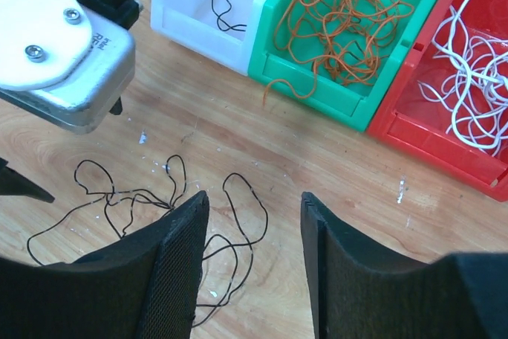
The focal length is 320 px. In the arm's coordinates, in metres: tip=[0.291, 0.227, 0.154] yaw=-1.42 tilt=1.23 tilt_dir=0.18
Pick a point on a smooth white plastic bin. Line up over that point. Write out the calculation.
Smooth white plastic bin: pixel (182, 15)
Spot straight below the gripper: (275, 237)
Gap right in the image: about -0.088 m
Gap up in the image: about 0.207 m
Image right, in the arm's axes = (cos(yaw), sin(yaw)) = (cos(-1.42), sin(-1.42)) = (0.150, -0.989)
Image up, in the arm's axes = (-sin(yaw), cos(yaw)) = (0.989, 0.150)
Move = gap right * image right + gap up * image up = -0.088 * (0.150, -0.989) + 0.207 * (0.989, 0.150) = (0.192, 0.118) m
New position = tip + move = (0.291, 0.227) + (0.192, 0.118) = (0.483, 0.345) m
Length of the move = sqrt(0.192^2 + 0.118^2) = 0.225 m
Lined up already (within 0.02 m)? 0.225 >= 0.02, so no
